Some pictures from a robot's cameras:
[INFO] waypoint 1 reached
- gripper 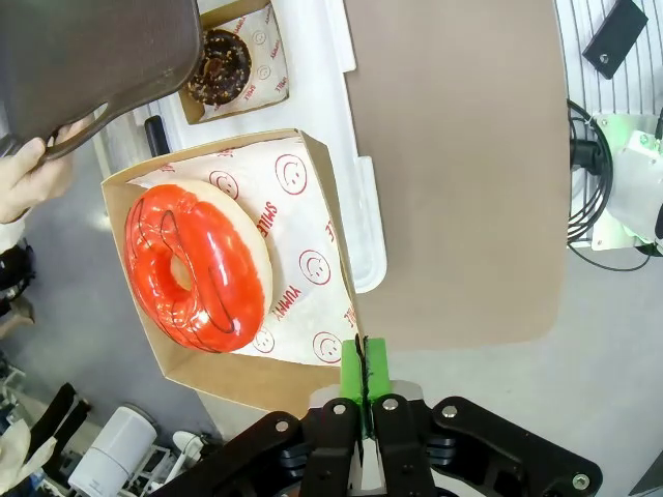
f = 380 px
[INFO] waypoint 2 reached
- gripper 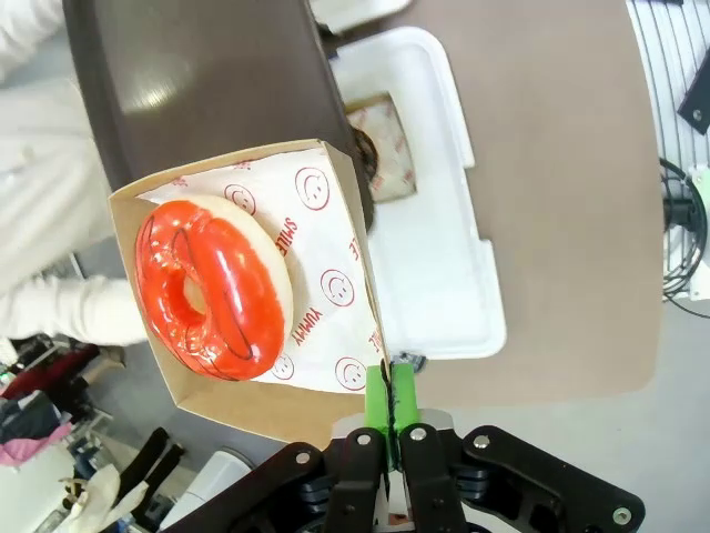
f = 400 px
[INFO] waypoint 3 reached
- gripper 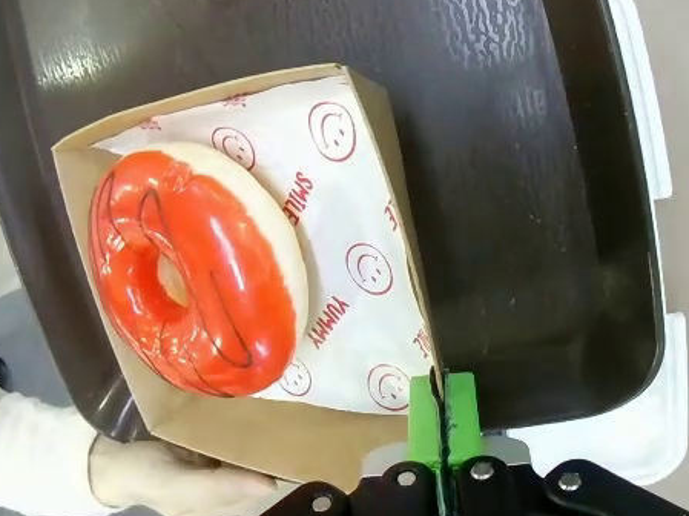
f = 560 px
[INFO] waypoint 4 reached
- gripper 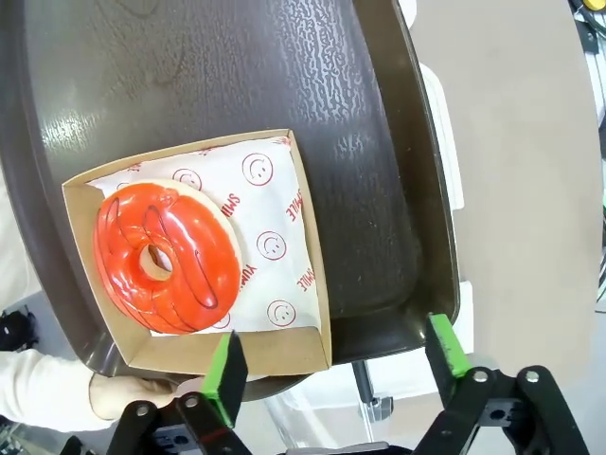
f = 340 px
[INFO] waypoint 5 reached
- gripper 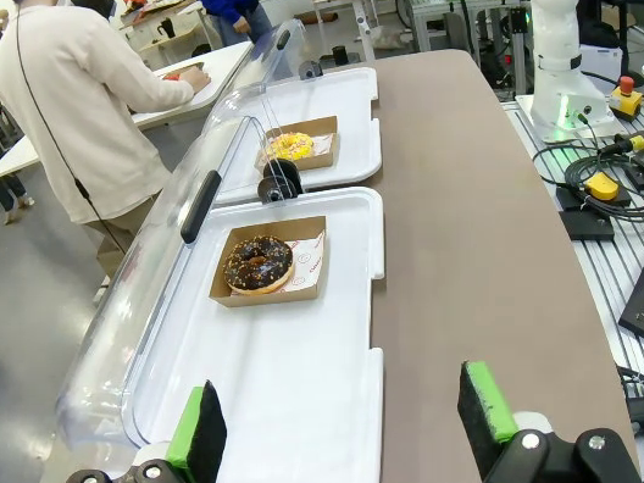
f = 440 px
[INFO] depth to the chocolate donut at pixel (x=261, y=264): 56 cm.
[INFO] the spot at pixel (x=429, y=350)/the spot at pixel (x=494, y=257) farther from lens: The spot at pixel (x=494, y=257).
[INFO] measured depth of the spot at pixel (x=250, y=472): 38 cm.
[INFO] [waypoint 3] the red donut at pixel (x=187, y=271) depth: 16 cm.
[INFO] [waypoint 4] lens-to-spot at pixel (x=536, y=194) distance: 38 cm.
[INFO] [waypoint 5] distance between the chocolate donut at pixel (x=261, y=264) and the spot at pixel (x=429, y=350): 24 cm.
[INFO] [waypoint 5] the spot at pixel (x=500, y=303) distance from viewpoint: 47 cm.
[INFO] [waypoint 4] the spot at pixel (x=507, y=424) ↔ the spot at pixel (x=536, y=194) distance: 39 cm.
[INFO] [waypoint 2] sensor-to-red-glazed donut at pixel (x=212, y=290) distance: 16 cm.
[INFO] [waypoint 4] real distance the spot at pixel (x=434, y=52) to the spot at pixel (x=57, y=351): 273 cm.
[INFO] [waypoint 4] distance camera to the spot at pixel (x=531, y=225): 39 cm.
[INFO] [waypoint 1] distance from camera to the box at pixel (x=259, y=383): 21 cm.
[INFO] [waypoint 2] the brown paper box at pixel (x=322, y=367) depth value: 20 cm.
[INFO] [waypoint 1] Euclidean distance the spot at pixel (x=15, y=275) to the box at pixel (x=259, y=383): 285 cm.
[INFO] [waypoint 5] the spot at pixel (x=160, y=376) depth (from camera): 49 cm.
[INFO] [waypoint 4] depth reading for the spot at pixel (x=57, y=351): 194 cm.
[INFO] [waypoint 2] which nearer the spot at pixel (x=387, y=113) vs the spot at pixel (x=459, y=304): The spot at pixel (x=387, y=113).
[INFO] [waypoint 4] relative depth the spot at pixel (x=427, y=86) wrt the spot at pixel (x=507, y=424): 25 cm.
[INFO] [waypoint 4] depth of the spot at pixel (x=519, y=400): 8 cm.
